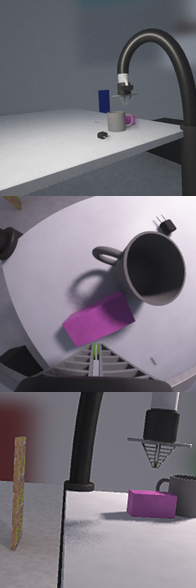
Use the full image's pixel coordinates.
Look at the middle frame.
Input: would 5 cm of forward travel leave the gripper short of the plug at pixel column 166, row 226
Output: Yes
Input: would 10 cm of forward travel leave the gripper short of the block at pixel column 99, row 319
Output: No
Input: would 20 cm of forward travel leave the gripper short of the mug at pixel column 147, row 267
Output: No
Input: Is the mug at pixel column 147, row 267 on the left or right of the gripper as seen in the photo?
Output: Easy: right.
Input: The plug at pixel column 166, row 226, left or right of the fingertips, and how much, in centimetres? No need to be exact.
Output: 14 cm to the right to line up with the plug at pixel column 166, row 226.
